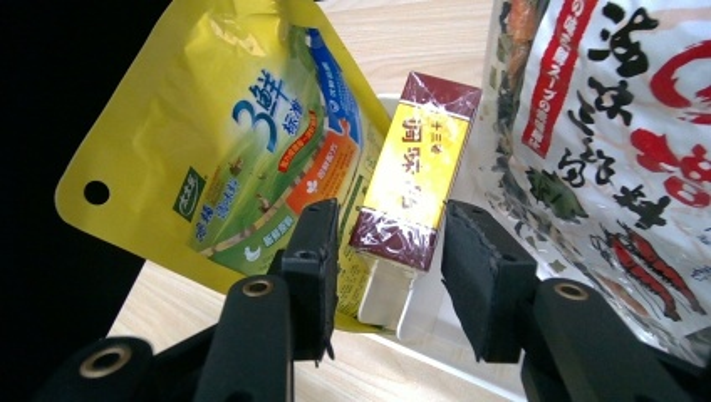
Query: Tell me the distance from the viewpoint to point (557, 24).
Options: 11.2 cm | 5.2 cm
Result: 11.2 cm
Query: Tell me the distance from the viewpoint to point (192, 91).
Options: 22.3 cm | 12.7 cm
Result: 12.7 cm
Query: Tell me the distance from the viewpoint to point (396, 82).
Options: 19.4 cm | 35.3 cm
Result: 35.3 cm
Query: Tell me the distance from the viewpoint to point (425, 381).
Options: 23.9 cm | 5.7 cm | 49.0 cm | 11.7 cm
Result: 23.9 cm
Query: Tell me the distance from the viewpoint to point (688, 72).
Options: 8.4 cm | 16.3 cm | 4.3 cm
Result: 8.4 cm
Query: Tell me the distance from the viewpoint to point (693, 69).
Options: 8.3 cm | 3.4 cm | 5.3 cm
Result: 8.3 cm
